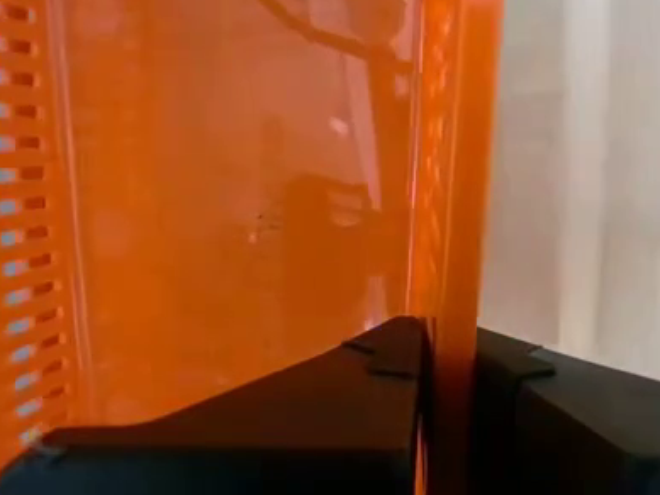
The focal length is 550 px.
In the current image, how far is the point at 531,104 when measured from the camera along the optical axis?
0.165 metres

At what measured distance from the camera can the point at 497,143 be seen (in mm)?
170

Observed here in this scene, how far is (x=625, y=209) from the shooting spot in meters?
0.162

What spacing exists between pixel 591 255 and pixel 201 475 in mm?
161

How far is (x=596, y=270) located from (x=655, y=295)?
2.0 centimetres

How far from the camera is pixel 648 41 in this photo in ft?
0.495

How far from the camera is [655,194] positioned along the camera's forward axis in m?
0.158

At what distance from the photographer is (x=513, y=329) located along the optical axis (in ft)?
0.594

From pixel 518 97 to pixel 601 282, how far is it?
0.065 meters

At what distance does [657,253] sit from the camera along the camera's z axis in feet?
0.531

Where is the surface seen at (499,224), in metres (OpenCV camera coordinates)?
(0.056, -0.007, 0.175)

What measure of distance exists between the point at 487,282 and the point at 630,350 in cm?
5.1

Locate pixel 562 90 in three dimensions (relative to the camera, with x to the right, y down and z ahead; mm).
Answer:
(71, -48, 161)

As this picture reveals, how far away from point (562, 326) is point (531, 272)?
0.069 ft

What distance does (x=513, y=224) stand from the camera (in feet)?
0.571

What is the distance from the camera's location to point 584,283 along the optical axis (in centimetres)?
17.1

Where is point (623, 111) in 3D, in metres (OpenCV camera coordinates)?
(0.088, -0.041, 0.157)

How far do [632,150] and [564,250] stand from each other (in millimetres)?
36
